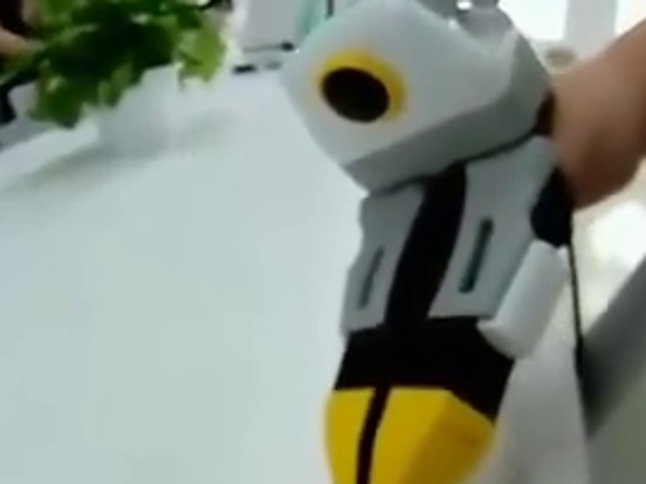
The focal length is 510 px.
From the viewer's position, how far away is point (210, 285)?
0.35m

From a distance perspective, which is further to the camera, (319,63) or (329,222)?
(329,222)

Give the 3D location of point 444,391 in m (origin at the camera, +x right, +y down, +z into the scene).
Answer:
(0.030, 0.037, 0.121)

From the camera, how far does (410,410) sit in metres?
0.13

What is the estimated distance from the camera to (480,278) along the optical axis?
0.14m

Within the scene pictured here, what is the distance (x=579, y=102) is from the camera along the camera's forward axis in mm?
184

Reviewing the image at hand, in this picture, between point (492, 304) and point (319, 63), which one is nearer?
point (492, 304)

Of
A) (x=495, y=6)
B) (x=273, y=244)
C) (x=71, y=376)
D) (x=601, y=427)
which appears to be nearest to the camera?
(x=495, y=6)

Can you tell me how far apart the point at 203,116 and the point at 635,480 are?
3.242ft

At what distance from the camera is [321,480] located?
7.55 inches

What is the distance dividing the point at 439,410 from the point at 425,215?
3.04 inches

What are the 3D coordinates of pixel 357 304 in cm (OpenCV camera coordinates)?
(1.2, 2.1, 17.5)

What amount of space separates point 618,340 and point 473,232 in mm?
160

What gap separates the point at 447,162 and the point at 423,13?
2.16 inches

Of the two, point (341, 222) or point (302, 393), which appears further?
point (341, 222)

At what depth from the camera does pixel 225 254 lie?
39.6 cm

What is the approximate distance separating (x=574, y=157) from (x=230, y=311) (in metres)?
0.22

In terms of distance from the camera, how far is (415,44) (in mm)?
139

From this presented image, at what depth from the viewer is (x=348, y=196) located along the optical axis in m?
0.50

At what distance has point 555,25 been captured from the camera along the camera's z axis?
4.27m

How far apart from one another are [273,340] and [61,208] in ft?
1.39

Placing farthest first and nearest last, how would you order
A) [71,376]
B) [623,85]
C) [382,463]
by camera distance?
[71,376] > [623,85] > [382,463]

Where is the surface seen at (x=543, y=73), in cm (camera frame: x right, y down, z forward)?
(7.3, -6.3, 16.3)
